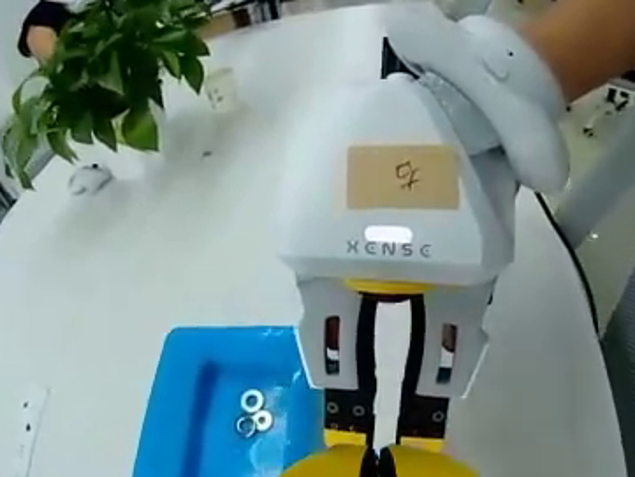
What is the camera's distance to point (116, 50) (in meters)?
0.398

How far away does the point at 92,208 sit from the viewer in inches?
23.27

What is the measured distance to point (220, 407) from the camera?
0.278 metres

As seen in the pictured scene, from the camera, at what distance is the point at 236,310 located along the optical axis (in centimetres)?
35.1

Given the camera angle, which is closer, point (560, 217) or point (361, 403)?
point (361, 403)

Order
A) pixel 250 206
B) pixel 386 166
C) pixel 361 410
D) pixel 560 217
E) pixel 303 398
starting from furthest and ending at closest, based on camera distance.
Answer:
pixel 250 206 > pixel 560 217 > pixel 303 398 > pixel 361 410 > pixel 386 166

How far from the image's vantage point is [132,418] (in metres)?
0.290

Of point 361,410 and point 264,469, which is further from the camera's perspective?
point 264,469

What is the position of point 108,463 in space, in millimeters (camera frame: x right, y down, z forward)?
(-205, 196, 259)

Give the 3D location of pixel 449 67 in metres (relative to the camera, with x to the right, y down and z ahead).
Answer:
(0.031, -0.044, 0.083)

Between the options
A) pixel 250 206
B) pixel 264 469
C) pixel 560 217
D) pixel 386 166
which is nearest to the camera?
pixel 386 166

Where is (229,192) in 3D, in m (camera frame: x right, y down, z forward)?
(-0.121, -0.063, 0.498)

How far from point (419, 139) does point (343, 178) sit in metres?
0.020

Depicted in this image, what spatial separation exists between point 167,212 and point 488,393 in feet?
1.505

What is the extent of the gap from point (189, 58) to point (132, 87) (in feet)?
0.342

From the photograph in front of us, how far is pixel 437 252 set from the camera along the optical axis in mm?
82

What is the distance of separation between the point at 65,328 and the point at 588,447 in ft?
1.859

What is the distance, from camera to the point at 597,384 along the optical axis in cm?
21.3

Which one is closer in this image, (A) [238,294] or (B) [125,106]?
(A) [238,294]

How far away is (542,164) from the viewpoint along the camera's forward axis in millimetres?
80

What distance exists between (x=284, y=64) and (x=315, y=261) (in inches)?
35.81

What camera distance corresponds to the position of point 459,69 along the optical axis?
82 mm

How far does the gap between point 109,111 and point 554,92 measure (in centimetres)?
57.3
